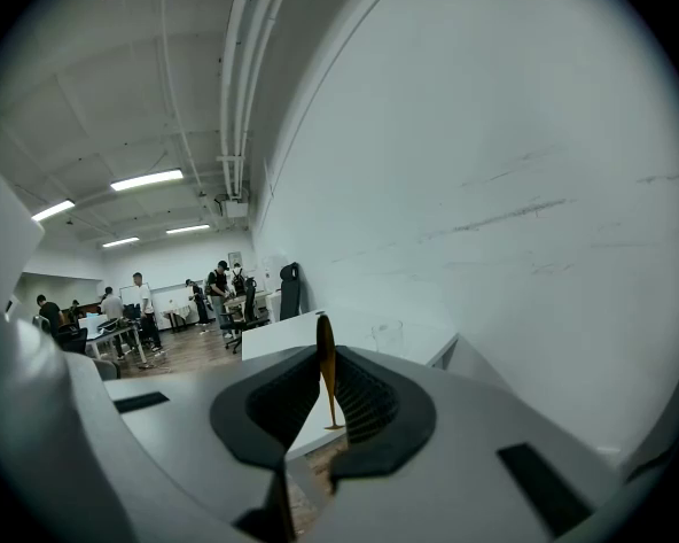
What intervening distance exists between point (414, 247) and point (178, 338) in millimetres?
5703

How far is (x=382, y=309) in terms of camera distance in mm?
788

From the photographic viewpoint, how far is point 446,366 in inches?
21.08

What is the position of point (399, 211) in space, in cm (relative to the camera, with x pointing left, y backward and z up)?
(-21.9, -59.0, 21.4)

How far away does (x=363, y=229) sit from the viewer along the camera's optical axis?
2.572ft

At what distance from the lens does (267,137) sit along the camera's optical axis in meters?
1.89

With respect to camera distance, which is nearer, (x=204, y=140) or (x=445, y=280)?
(x=445, y=280)

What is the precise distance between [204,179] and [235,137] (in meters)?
2.38

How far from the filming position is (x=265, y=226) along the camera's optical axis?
2993 mm

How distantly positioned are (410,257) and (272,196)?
2154 millimetres

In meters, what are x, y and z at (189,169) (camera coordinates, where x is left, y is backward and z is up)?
(3.084, -2.537, 2.094)

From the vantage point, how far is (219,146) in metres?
2.39

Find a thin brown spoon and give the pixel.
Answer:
(325,347)

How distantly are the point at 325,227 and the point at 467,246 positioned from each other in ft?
2.72

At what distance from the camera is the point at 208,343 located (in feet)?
9.87

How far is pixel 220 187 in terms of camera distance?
134.15 inches

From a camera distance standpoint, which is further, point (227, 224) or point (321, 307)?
point (227, 224)

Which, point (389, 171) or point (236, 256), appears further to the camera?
point (236, 256)
